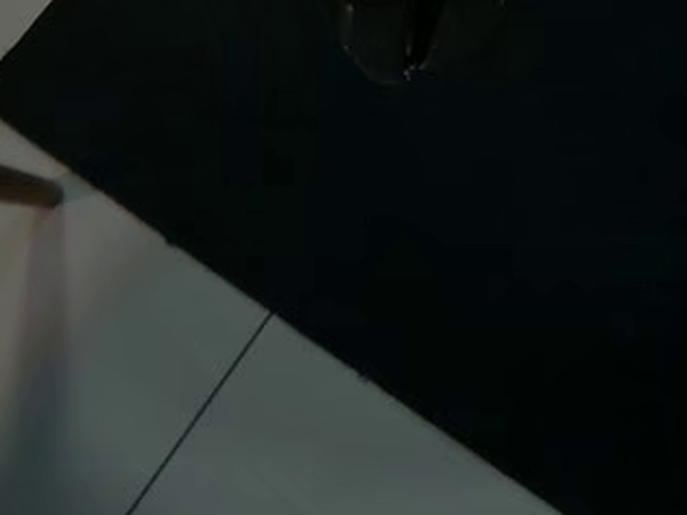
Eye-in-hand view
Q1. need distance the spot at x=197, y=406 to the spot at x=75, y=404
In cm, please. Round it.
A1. Around 10 cm

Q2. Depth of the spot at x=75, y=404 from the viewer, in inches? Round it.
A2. Around 28 in

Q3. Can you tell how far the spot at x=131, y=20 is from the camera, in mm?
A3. Around 832 mm

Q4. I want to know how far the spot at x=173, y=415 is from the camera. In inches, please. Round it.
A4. Around 27 in

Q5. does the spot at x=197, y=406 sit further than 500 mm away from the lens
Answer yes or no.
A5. Yes

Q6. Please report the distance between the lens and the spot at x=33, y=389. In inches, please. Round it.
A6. Around 28 in

